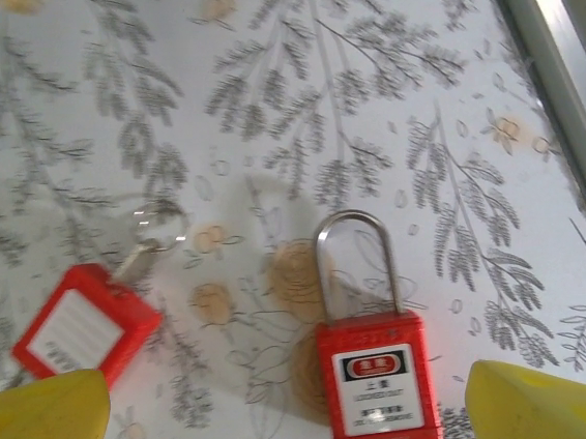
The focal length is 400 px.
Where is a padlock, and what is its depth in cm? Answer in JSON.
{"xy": [373, 354], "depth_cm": 14.3}
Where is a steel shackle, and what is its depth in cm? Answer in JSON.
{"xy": [352, 214], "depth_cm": 15.7}
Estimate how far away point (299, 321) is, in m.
0.165
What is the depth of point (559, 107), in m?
0.156
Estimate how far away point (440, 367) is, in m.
0.159
